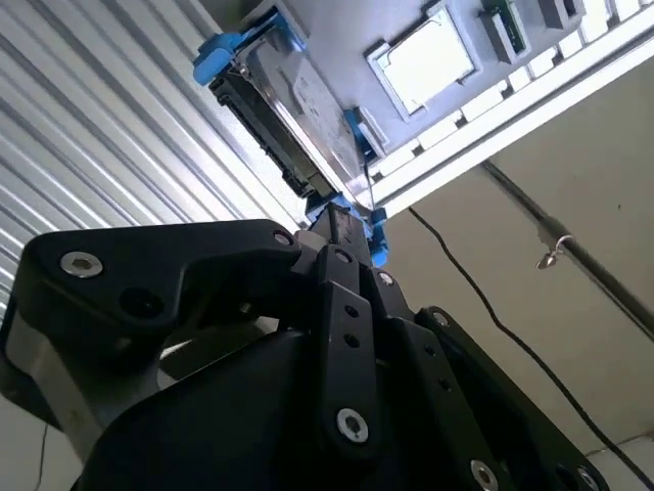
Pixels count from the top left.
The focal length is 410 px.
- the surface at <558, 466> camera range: 79mm
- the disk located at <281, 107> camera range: 162mm
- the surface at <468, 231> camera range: 1279mm
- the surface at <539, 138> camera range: 1110mm
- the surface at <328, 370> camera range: 73mm
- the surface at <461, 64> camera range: 279mm
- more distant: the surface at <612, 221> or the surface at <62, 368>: The surface at <612, 221>
